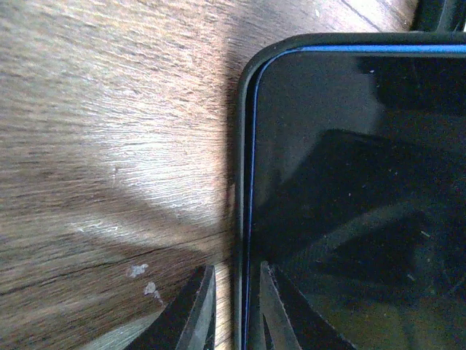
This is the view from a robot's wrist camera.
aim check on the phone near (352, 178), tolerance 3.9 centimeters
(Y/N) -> N
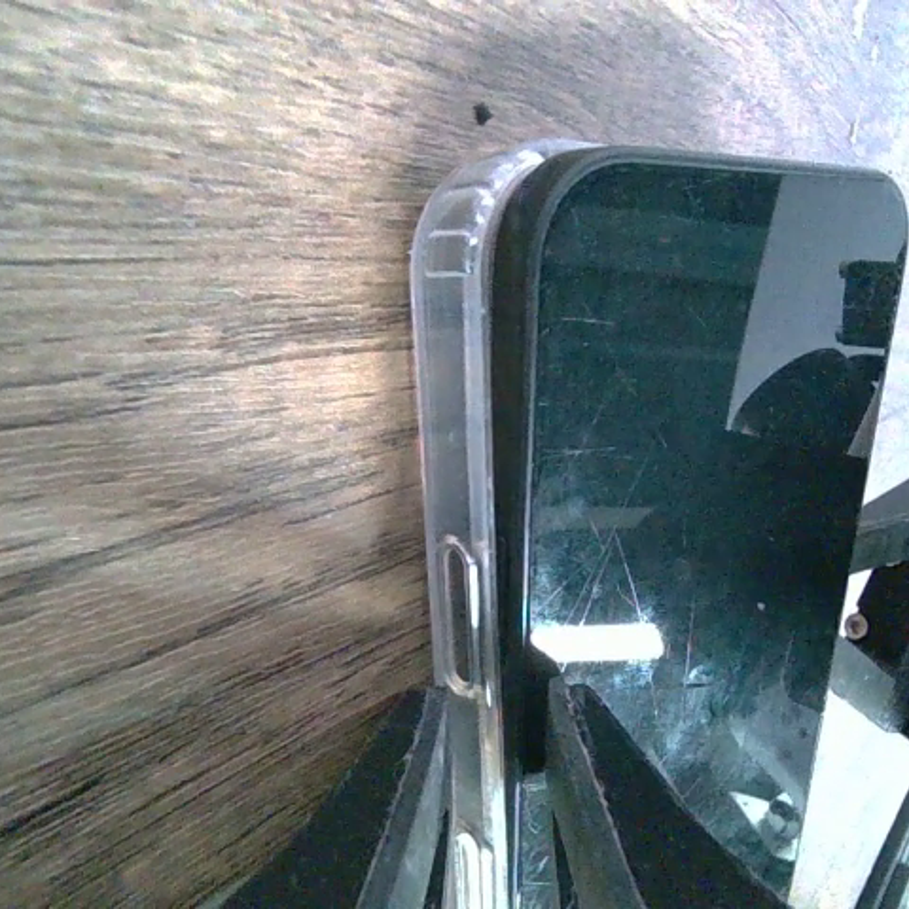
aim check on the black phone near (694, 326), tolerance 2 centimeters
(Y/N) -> N
